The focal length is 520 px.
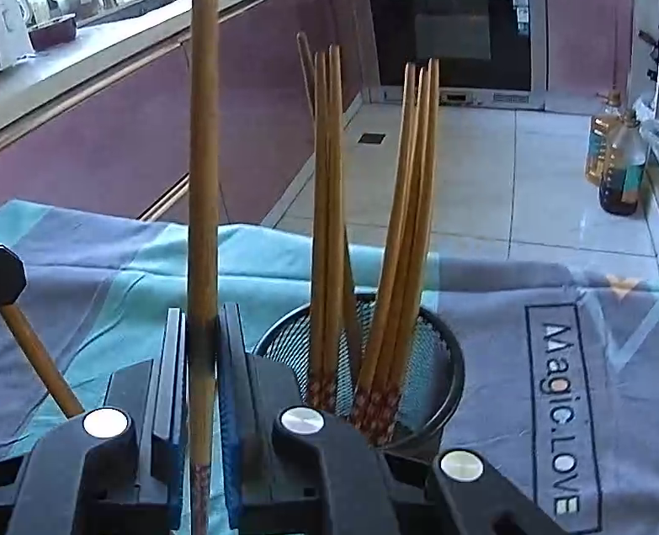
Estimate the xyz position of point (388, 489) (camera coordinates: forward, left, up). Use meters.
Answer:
(0.072, -0.010, -0.033)

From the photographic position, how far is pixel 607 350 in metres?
0.307

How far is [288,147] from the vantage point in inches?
69.05

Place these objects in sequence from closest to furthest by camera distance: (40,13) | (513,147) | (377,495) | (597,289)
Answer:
(377,495) < (597,289) < (40,13) < (513,147)

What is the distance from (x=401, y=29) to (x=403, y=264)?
7.612 feet

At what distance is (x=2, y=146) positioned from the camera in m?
0.675

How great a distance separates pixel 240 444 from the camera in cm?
8.1

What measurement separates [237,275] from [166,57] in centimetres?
84.3

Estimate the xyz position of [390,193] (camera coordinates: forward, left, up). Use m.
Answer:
(1.870, -0.225, 0.261)

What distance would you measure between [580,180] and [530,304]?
67.32 inches

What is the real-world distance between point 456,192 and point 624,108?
0.731m

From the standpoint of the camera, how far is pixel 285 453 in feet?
0.267

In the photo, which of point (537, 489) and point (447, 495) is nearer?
point (447, 495)

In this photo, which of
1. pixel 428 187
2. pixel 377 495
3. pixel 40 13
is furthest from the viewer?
pixel 40 13

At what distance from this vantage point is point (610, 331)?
0.316m

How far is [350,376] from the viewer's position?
24.0cm

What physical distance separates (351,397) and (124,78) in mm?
904

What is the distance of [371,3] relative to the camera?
2.195 meters

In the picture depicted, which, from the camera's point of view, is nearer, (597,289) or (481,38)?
(597,289)

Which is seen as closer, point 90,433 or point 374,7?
point 90,433

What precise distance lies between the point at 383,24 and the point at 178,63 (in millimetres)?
1481

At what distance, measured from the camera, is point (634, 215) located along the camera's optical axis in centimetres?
158.8

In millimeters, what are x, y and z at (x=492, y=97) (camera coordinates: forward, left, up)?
(2315, -820, 773)
